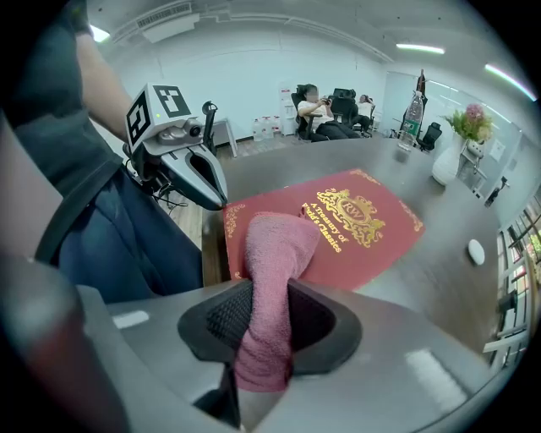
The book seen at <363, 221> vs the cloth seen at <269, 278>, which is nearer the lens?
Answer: the cloth
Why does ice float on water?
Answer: Ice floats because it is less dense than liquid water.
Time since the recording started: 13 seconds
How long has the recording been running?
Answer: The recording has been running for 13 seconds.
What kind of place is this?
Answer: An office-like room
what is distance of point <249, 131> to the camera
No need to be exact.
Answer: 267 centimetres
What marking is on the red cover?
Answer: It has an ornate gold crest with gold lettering.
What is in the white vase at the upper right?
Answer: A bunch of flowers
